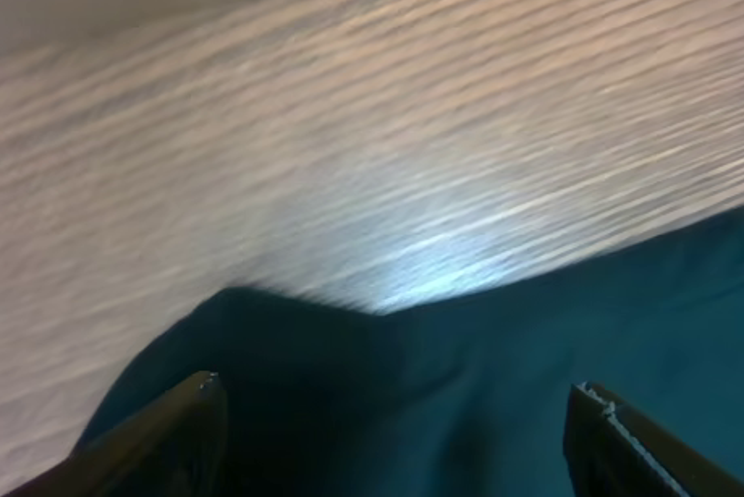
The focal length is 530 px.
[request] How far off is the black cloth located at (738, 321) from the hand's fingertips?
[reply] ~0.14 m
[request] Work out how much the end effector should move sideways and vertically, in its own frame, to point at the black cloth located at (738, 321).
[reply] right by 0.12 m, down by 0.04 m
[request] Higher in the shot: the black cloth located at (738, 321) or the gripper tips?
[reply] the black cloth located at (738, 321)
